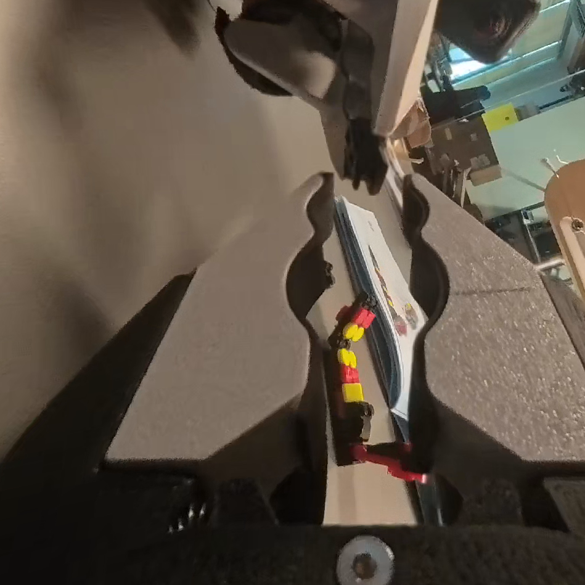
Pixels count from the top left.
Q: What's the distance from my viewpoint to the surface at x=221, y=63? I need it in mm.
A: 222 millimetres
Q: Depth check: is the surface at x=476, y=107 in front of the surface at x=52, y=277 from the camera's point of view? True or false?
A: false
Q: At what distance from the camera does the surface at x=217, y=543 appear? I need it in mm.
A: 58 millimetres
